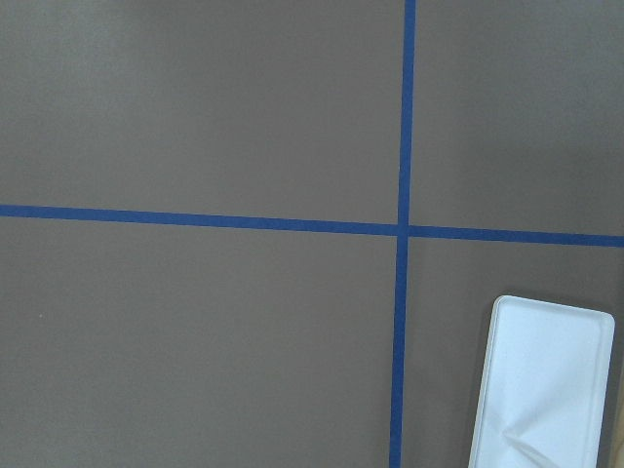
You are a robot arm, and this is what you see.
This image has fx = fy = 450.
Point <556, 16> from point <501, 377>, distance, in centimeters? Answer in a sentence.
A string stretched from point <556, 16> to point <501, 377> would measure 33.2 cm.
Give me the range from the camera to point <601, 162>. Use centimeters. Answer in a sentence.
The camera is separated from point <601, 162> by 41.0 cm.
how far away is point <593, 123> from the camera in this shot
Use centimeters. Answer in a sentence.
Measured from the camera, point <593, 123> is 41.1 cm away.
